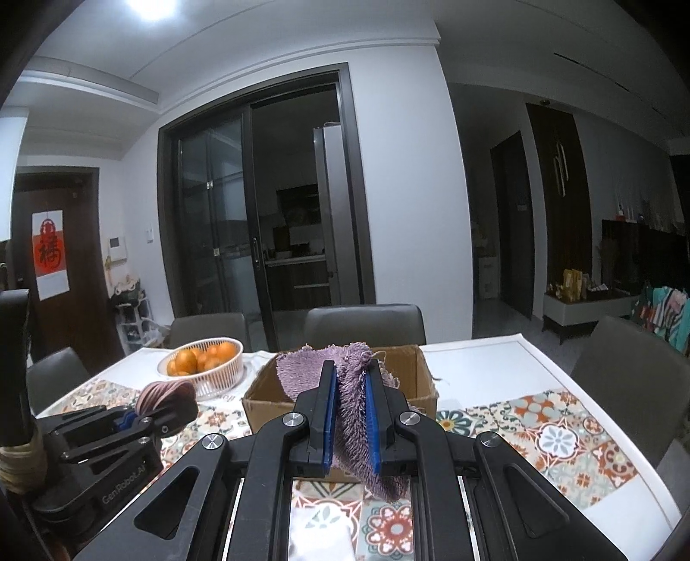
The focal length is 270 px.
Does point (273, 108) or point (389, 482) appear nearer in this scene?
point (389, 482)

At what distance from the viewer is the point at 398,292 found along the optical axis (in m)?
1.516

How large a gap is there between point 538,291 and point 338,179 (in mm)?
2248

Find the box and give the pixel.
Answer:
(413, 379)

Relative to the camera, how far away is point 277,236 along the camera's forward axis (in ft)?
12.274

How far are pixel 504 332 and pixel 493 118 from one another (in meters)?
2.405

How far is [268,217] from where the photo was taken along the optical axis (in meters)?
3.616

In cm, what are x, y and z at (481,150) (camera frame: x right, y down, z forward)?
(179.0, -198.3, 288.1)

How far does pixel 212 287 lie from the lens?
5.926ft

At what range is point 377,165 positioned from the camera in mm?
1356

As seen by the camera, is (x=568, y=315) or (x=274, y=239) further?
(x=274, y=239)

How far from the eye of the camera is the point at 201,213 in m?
1.672

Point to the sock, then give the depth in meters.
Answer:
[167,394], 0.139 meters

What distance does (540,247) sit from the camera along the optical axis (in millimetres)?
2127

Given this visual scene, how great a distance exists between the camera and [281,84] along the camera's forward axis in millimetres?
1275

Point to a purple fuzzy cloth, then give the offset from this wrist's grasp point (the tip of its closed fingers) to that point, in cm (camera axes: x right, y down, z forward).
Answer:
(352,414), offset (0.1, 1.3, -2.5)

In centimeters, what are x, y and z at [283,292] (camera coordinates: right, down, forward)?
(-91.1, -7.0, 362.1)

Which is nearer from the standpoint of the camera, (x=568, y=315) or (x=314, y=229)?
(x=568, y=315)

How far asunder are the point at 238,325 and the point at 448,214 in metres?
1.208

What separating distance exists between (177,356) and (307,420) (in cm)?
68.1
